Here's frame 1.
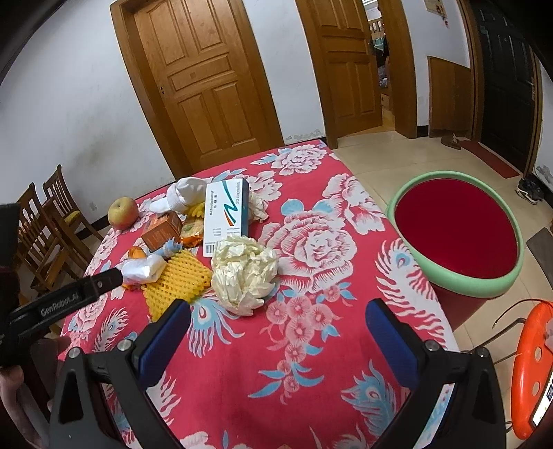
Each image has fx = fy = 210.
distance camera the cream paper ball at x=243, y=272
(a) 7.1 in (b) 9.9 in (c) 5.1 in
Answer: (a)
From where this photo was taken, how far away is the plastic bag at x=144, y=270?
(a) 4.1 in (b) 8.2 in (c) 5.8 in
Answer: (b)
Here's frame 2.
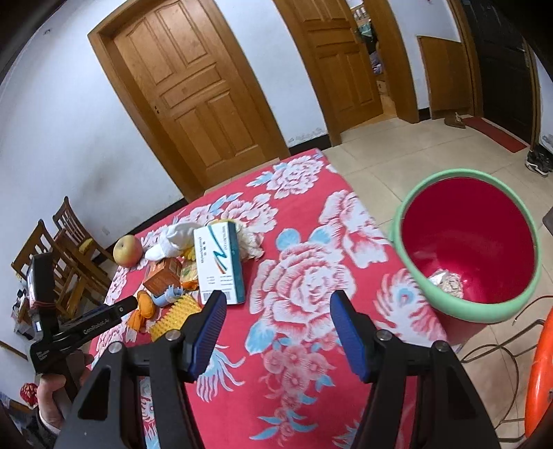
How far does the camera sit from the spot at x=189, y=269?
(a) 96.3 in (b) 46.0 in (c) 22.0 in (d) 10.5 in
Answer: (d)
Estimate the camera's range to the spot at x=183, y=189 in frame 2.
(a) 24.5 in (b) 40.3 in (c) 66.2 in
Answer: (c)
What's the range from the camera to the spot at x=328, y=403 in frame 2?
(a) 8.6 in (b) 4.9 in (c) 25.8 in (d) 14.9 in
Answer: (b)
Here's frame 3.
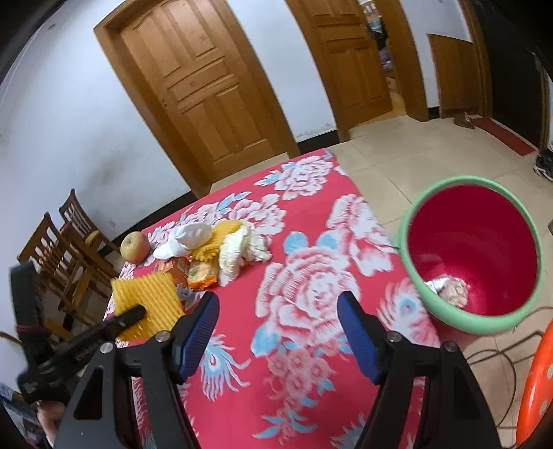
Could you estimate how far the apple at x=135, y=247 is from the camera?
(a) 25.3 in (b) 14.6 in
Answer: (b)
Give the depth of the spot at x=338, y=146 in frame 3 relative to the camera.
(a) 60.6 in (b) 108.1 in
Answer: (a)
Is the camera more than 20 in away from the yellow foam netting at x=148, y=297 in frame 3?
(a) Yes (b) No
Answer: (b)
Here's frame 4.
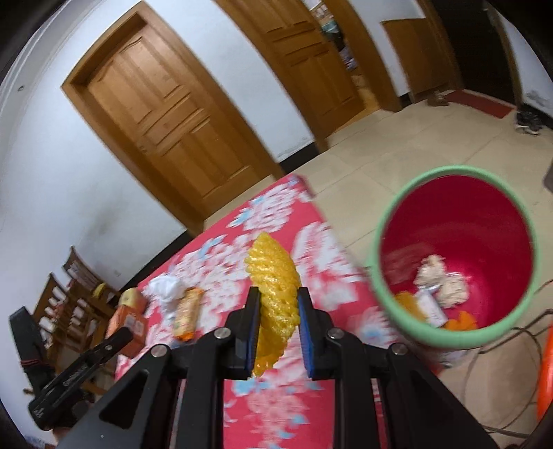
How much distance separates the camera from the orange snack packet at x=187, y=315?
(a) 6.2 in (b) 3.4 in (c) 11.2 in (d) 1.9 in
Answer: (c)
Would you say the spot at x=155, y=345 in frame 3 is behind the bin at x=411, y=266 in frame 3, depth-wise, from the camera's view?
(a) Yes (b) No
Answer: (b)
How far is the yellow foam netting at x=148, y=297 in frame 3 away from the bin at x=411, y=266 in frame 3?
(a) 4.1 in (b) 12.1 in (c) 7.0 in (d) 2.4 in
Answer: (b)
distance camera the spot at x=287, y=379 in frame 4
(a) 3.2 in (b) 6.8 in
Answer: (b)
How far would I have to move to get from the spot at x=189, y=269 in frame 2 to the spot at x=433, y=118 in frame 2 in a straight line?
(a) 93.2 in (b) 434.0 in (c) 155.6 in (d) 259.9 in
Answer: (a)
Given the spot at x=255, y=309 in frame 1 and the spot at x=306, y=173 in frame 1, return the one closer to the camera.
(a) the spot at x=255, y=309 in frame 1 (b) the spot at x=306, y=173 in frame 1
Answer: (a)
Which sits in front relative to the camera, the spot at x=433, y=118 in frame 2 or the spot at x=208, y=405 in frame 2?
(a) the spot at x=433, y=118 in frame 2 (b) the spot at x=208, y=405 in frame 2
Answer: (b)
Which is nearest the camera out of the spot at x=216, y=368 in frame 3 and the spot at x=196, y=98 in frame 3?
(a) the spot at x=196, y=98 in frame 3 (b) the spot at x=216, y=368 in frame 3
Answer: (b)
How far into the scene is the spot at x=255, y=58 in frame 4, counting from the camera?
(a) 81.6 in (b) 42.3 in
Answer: (b)
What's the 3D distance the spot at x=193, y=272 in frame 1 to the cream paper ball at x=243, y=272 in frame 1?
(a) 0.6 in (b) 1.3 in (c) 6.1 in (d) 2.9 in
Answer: (d)
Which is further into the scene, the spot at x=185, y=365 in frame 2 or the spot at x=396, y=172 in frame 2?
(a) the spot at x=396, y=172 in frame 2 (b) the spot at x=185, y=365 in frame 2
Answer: (a)
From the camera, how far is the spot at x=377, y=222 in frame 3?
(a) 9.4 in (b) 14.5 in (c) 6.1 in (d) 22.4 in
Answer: (a)
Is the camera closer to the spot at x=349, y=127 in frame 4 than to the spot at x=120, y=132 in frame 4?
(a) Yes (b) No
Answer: (b)
